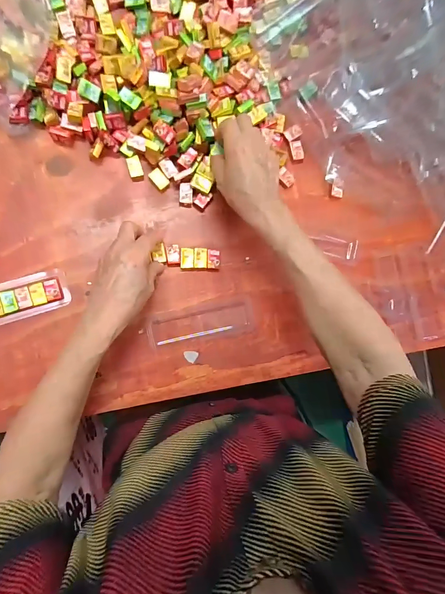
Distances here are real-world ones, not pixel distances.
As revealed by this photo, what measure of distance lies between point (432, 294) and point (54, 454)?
519 millimetres

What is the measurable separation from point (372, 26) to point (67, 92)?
39.9cm

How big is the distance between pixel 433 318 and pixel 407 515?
32.3 cm

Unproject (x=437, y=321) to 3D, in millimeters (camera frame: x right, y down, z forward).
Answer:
(302, 38, 460)

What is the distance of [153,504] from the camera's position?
9.85 inches

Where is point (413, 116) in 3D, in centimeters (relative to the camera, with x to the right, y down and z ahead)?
(24.9, -23.4, 45.1)

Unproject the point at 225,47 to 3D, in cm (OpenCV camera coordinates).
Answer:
(0.1, -31.7, 42.8)

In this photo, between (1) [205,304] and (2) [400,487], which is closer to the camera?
(2) [400,487]

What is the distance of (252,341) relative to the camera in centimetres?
41.2

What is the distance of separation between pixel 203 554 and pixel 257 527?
0.162ft

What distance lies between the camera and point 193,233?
0.41m

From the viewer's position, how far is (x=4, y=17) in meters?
0.37

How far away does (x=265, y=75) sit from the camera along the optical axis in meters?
0.45

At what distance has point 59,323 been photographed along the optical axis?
36.0 centimetres

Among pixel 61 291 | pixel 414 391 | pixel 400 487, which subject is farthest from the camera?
pixel 61 291

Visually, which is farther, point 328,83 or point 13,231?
point 328,83

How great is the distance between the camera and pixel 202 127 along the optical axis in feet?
1.31

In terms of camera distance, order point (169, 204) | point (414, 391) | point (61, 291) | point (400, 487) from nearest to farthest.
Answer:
point (400, 487), point (414, 391), point (61, 291), point (169, 204)

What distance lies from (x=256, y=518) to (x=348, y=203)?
40.8 centimetres

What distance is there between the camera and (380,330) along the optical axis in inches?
12.81

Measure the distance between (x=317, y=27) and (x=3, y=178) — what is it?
0.47 meters

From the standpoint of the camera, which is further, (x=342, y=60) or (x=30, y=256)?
(x=342, y=60)

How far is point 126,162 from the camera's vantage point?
15.90 inches
